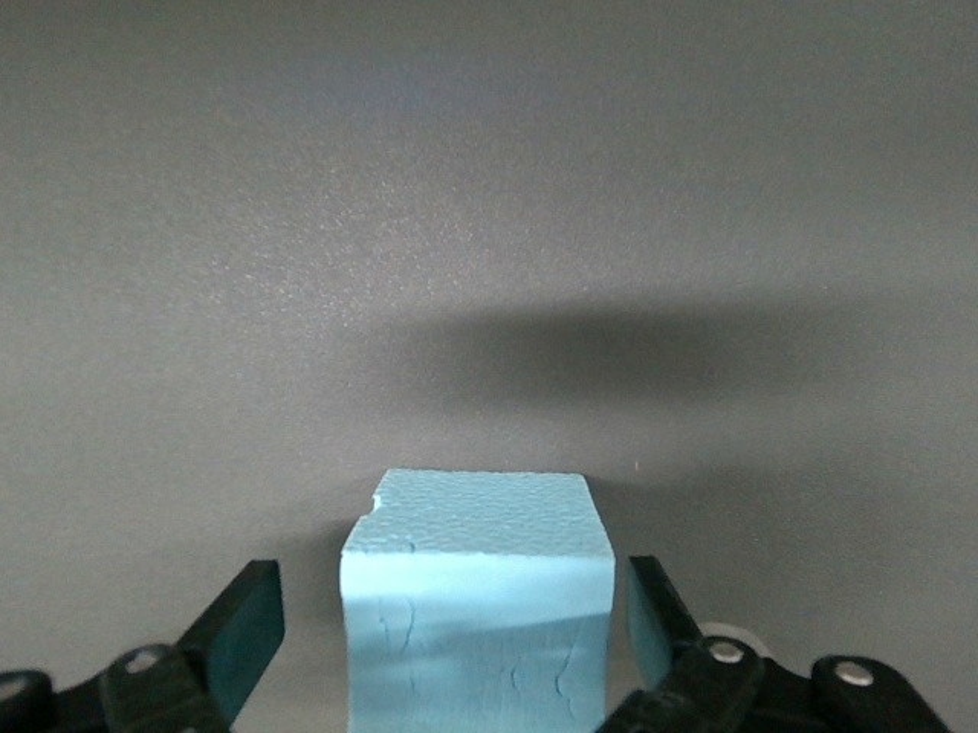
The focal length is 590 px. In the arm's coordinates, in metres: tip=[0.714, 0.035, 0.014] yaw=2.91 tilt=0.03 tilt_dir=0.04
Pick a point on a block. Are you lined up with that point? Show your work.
Block: pixel (477, 576)
Where the gripper would land: (456, 596)
Error right in the picture ≈ 0.008 m
Error up in the picture ≈ 0.026 m
Picture right, in the arm's axes = (cos(yaw), sin(yaw)) = (cos(2.91), sin(2.91)) = (-0.973, 0.230)
Picture up, in the arm's axes = (-sin(yaw), cos(yaw)) = (-0.230, -0.973)
Move = error right * picture right + error up * picture up = 0.008 * (-0.973, 0.230) + 0.026 * (-0.230, -0.973) = (-0.014, -0.023) m
Goal = tip + move = (0.714, 0.035) + (-0.014, -0.023) = (0.700, 0.012) m
Distance to move = sqrt((-0.014)^2 + (-0.023)^2) = 0.027 m
Lined up (within 0.02 m)? 0.027 >= 0.02, so no
